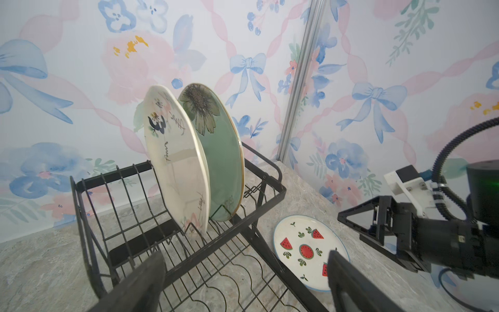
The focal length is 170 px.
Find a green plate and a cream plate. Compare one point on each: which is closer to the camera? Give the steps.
Green plate: pixel (201, 104), depth: about 25.6 cm
Cream plate: pixel (305, 239), depth: about 51.1 cm
Depths: 25.6 < 51.1
Closer to the camera: green plate
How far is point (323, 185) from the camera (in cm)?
74.1
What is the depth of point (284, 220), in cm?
54.3
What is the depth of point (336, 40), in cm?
58.4
